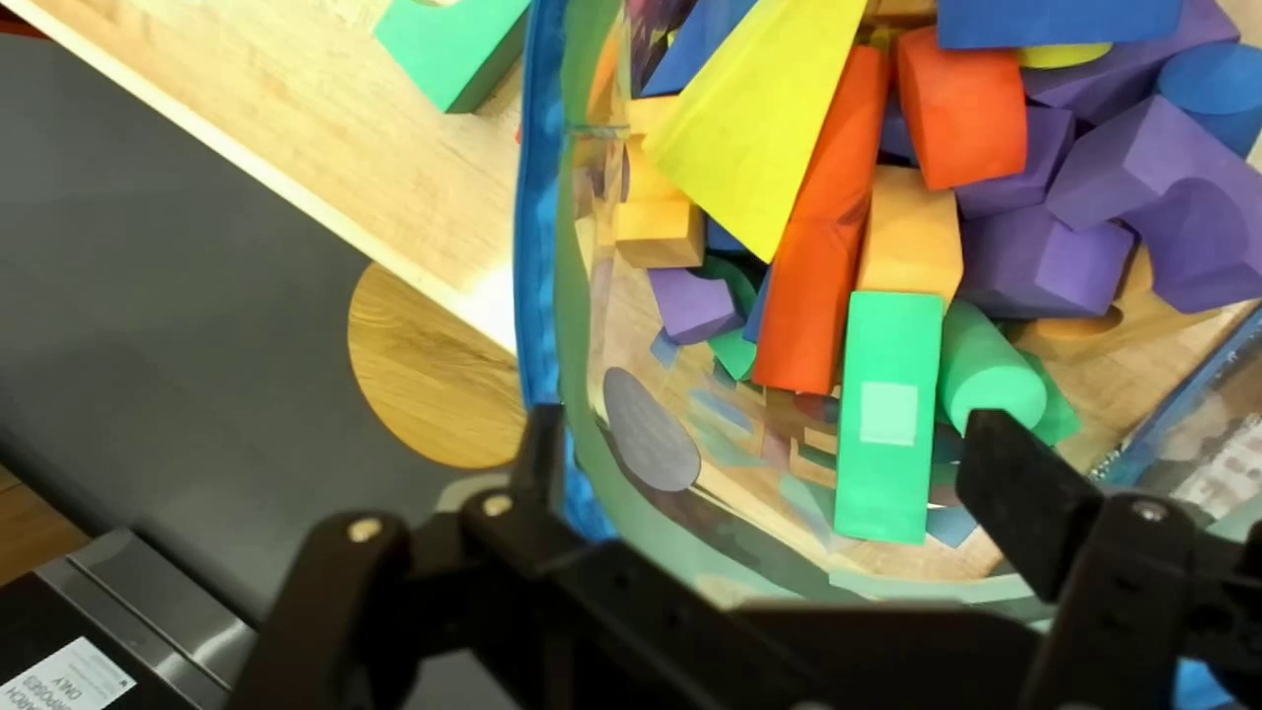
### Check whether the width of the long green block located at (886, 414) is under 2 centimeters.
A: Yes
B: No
B: No

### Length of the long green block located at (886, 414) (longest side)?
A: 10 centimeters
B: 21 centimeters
A: 10 centimeters

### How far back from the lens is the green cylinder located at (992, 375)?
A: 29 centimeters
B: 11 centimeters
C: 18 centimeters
A: 29 centimeters

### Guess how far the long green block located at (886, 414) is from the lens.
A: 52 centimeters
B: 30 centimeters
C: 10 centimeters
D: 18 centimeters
B: 30 centimeters

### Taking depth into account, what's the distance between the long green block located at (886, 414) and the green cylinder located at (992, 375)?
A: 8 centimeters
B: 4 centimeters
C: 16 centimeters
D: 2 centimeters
B: 4 centimeters

